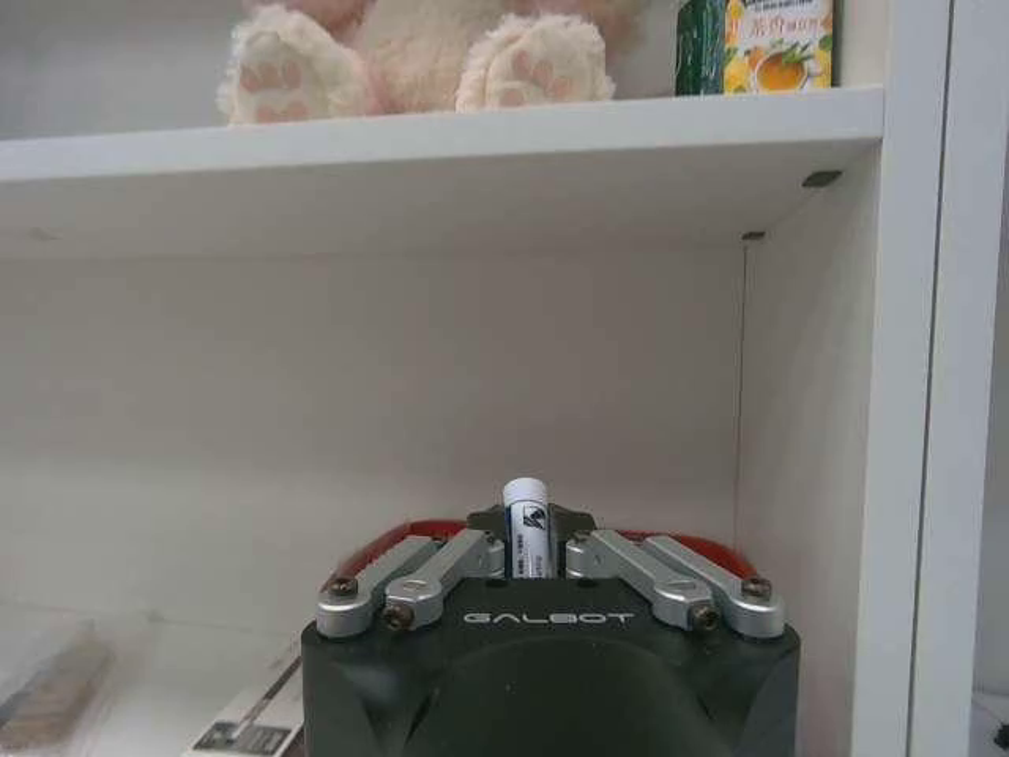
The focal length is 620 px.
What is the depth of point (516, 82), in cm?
27.0
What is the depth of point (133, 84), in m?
0.532
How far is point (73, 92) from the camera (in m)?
0.544
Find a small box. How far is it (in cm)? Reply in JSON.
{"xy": [779, 40], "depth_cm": 25.5}
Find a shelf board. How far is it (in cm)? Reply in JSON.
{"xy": [702, 172], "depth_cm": 25.7}
